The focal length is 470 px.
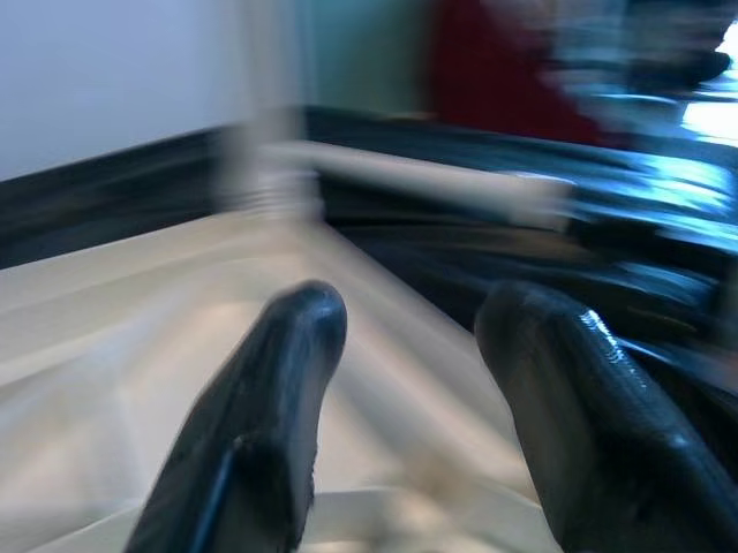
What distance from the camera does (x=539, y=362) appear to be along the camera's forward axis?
0.239 ft

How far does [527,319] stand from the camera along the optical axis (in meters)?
0.08

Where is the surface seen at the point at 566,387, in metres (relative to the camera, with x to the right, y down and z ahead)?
(0.027, 0.016, 0.065)

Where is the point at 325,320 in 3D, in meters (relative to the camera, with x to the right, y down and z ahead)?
(-0.009, 0.008, 0.086)

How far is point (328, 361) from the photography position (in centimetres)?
8.7

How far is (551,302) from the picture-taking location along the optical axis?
3.07 inches

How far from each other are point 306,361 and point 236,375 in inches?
0.43

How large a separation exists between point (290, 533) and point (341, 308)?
0.04 meters

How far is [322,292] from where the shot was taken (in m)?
0.09

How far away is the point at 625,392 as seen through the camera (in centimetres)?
6.0

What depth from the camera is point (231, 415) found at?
0.198 ft

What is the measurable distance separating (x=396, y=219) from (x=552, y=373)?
1.072 feet

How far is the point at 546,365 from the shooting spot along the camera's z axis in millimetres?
70

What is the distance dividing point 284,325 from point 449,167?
0.42 metres

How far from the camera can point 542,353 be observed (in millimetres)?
72

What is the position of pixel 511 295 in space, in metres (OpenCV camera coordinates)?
(0.027, 0.004, 0.090)
